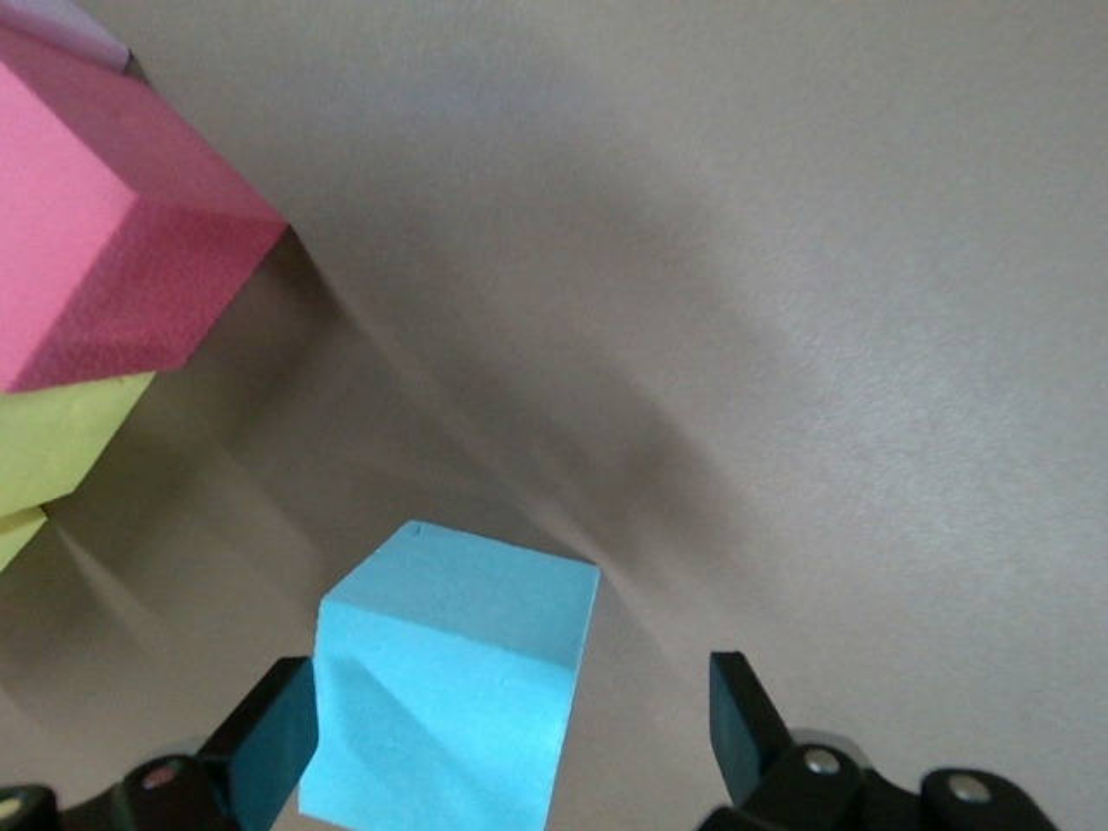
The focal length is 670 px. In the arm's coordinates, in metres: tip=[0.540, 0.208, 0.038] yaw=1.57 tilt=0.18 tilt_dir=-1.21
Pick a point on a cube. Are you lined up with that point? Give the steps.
Cube: pixel (454, 679)
Where the gripper would land: (513, 662)
Gap right in the image: about -0.008 m
Gap up in the image: about 0.007 m (measured in the arm's xy plane; from this camera angle, the point appears below the landing spot)
Image right, in the arm's axes = (cos(yaw), sin(yaw)) = (cos(1.57), sin(1.57)) = (0.001, 1.000)
Image up, in the arm's axes = (-sin(yaw), cos(yaw)) = (-1.000, 0.001)
Move = gap right * image right + gap up * image up = -0.008 * (0.001, 1.000) + 0.007 * (-1.000, 0.001) = (-0.007, -0.008) m
Target = tip + move = (0.540, 0.208) + (-0.007, -0.008) = (0.533, 0.200) m
Distance to move = sqrt((-0.007)^2 + (-0.008)^2) = 0.011 m
Lined up (within 0.02 m)? 0.011 < 0.02, so yes
